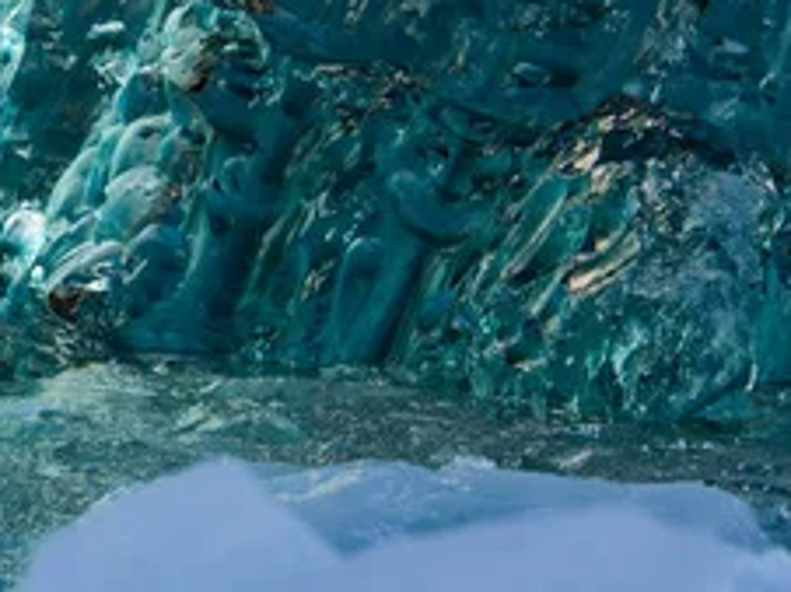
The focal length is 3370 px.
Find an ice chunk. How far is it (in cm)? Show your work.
Location: (484, 499)
Opposite edges: (267, 488), (750, 509)
Apparent size = √((750 − 267)² + (509 − 488)²) = 483 px
Real size ≈ 40.0 cm
Depth = focal length × real size ÷ apparent size = 3370 × 40.0 ÷ 483 = 279.1 cm
